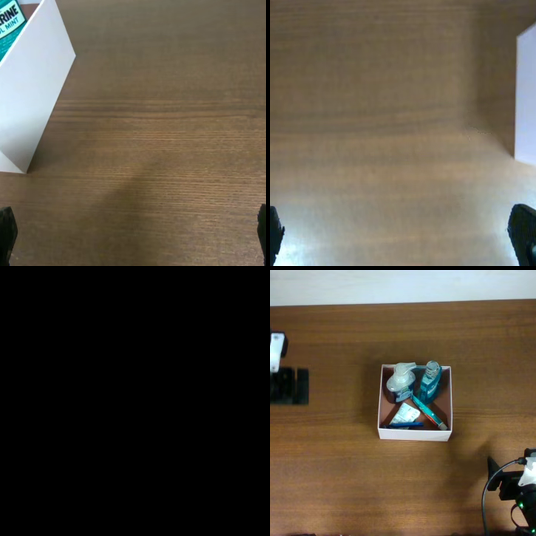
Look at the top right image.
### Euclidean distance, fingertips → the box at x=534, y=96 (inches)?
Estimated at 11.8 in.

